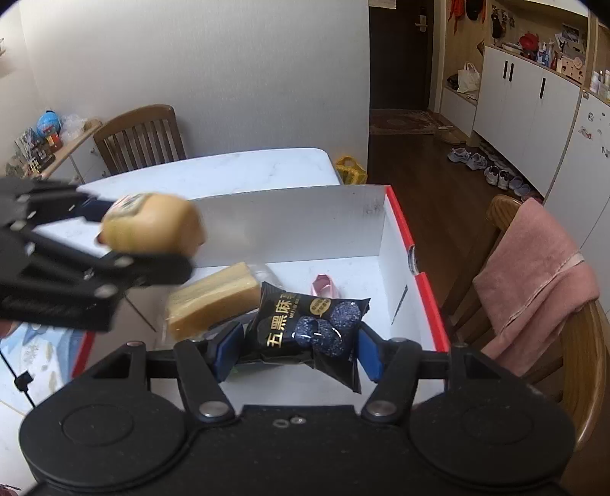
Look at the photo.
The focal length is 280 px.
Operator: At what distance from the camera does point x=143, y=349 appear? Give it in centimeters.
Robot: Maybe 8 centimeters.
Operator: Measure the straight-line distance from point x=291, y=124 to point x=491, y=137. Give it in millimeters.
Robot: They're about 1670 millimeters apart.
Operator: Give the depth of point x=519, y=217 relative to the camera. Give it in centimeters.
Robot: Around 36 centimeters.
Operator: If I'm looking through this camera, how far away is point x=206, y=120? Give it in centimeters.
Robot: It's 113 centimeters away.
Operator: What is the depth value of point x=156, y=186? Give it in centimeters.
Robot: 53 centimeters or so.
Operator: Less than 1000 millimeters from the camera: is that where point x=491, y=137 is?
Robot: no
